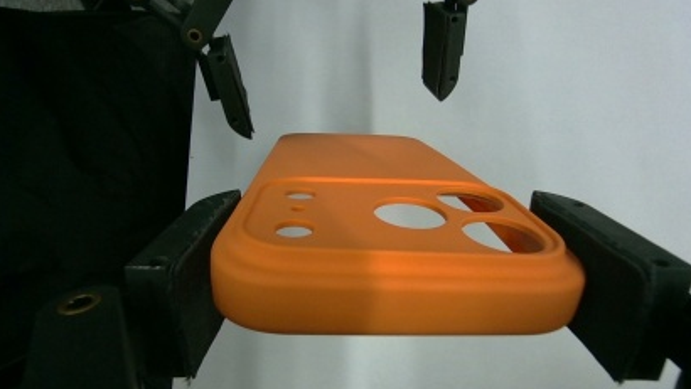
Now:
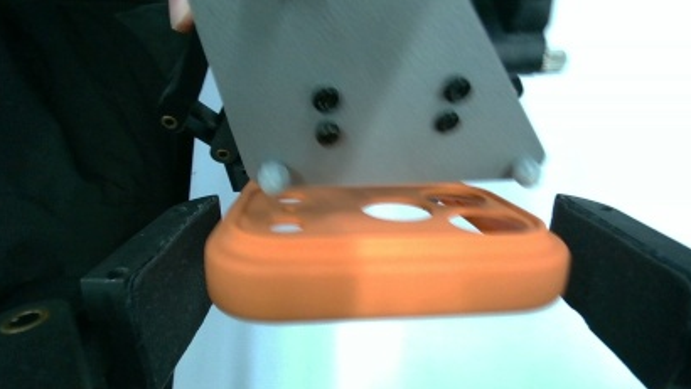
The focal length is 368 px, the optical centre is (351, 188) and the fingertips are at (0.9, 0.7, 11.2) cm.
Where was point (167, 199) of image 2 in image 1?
[162, 192]
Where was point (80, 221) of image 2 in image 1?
[76, 212]
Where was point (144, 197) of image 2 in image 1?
[140, 191]
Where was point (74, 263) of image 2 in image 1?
[71, 255]
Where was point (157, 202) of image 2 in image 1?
[153, 196]
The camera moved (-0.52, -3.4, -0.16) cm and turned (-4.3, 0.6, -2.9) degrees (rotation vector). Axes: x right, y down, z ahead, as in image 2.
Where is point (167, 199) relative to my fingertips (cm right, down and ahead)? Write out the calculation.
Same point in image 1: (162, 192)
Lens distortion: small
Without the rotation = (162, 192) rotated by (4.3, -0.6, 2.9) degrees = (157, 155)
Disparity in y = 155 - 199 = -44 px
Pixels from centre = 155 - 188 = -33 px
Depth = (focal length * move down - pixels from centre * move ahead) / disparity = (368 * (-3.4) - (-33) * (-0.16)) / (-44) = (-1251.2 - 5.28) / (-44) = -1256.48 / (-44) = 28.6 cm
Right of the camera = (x - centre x) * depth / focal length = (167 - 351) * 28.6 / 368 = -14.3 cm
Down from the camera = (y - centre y) * depth / focal length = (199 - 188) * 28.6 / 368 = 0.9 cm
Offset = (right, down, depth) - fingertips = (-14.3, 0.9, 28.6) - (0.9, 0.7, 11.2) = (-15.2, 0.2, 17.4) cm
Would the fingertips close on that exact spot? no
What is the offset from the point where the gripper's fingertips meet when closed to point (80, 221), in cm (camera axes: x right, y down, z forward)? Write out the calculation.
Same point in image 1: (76, 212)
Lens distortion: small
Without the rotation = (76, 212) rotated by (4.3, -0.6, 2.9) degrees = (70, 170)
Disparity in y = 170 - 221 = -51 px
Pixels from centre = 170 - 188 = -18 px
Depth = (focal length * move down - pixels from centre * move ahead) / disparity = (368 * (-3.4) - (-18) * (-0.16)) / (-51) = (-1251.2 - 2.88) / (-51) = -1254.08 / (-51) = 24.6 cm
Right of the camera ≈ -18.4 cm
Down from the camera ≈ 2.3 cm
Offset = (right, down, depth) - fingertips = (-18.4, 2.3, 24.6) - (0.9, 0.7, 11.2) = (-19.3, 1.6, 13.4) cm
Would the fingertips close on that exact spot? no
